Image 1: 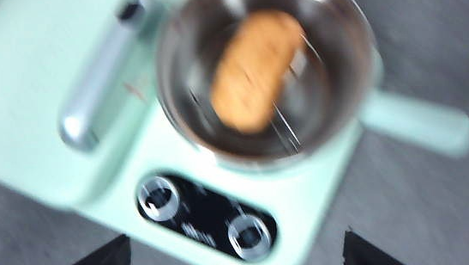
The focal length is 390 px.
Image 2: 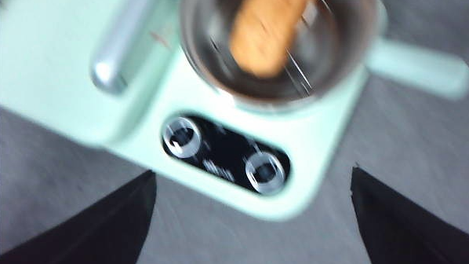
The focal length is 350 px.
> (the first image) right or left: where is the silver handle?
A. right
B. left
B
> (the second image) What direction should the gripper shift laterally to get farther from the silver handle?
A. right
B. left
A
